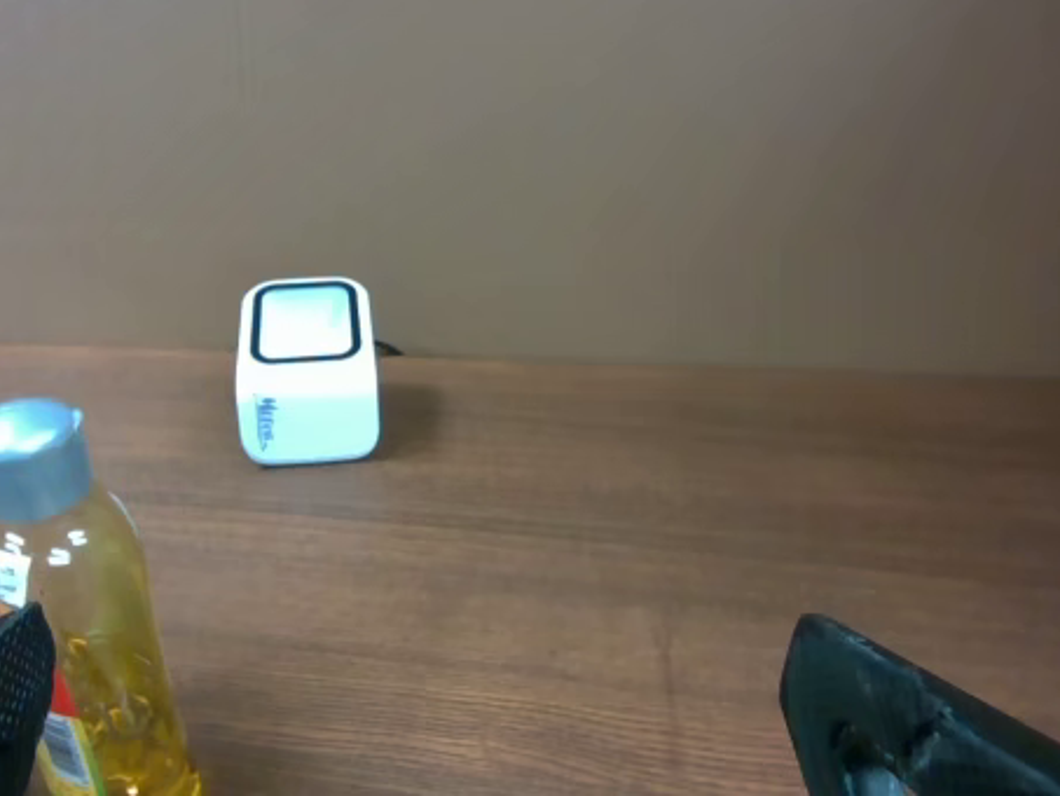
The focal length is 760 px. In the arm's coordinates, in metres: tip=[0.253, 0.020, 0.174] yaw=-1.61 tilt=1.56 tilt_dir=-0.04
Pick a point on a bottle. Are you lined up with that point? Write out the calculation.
Bottle: at (47, 539)
Where the gripper would land, going straight down: below the image
Gap right in the image ≈ -0.103 m
Gap up in the image ≈ 0.096 m
Image right, in the arm's axes = (cos(yaw), sin(yaw)) = (cos(-1.61), sin(-1.61)) = (-0.039, -0.999)
Image up, in the arm's axes = (-sin(yaw), cos(yaw)) = (0.999, -0.039)
Move = gap right * image right + gap up * image up = -0.103 * (-0.039, -0.999) + 0.096 * (0.999, -0.039) = (0.100, 0.099) m
New position = tip + move = (0.253, 0.020) + (0.100, 0.099) = (0.353, 0.119) m
Distance to move = sqrt(0.100^2 + 0.099^2) = 0.141 m
Lined up (within 0.02 m)? 0.141 >= 0.02, so no
